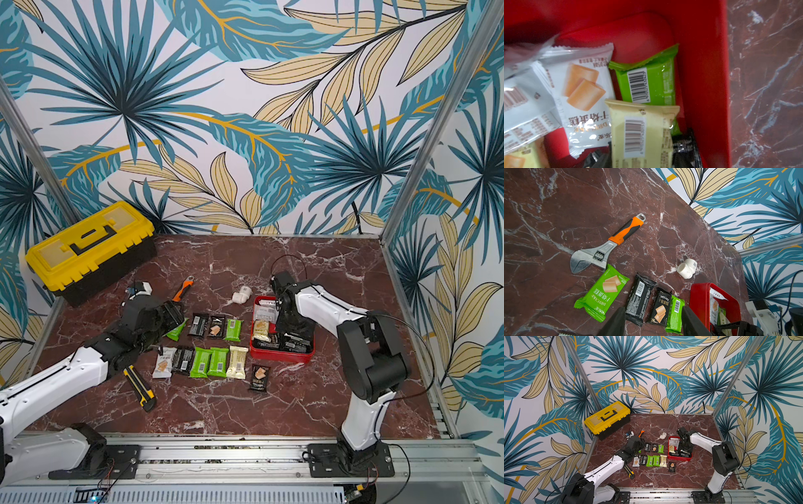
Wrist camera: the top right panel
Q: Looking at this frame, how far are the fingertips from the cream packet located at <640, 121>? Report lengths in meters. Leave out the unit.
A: 0.038
